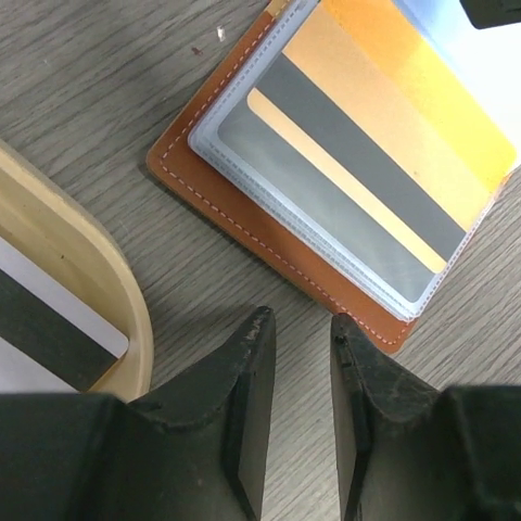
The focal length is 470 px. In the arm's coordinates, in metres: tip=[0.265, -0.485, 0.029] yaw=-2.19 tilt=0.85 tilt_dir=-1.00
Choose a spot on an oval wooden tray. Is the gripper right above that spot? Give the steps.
Oval wooden tray: pixel (12, 212)
Where the gripper would land: (292, 315)
Offset right in the image: about -0.078 m
Offset up in the image: about 0.034 m
Image right, in the arm's axes = (cos(yaw), sin(yaw)) = (cos(-2.19), sin(-2.19)) = (-0.580, -0.814)
Image up, in the arm's axes = (-sin(yaw), cos(yaw)) = (0.814, -0.580)
Move = offset right * image right + offset up * image up = -0.078 * (-0.580, -0.814) + 0.034 * (0.814, -0.580) = (0.073, 0.044) m
New position = tip + move = (0.265, -0.485) + (0.073, 0.044) = (0.338, -0.441) m
Length of the move = sqrt(0.073^2 + 0.044^2) = 0.085 m
Lined up (within 0.02 m)? 0.085 >= 0.02, so no
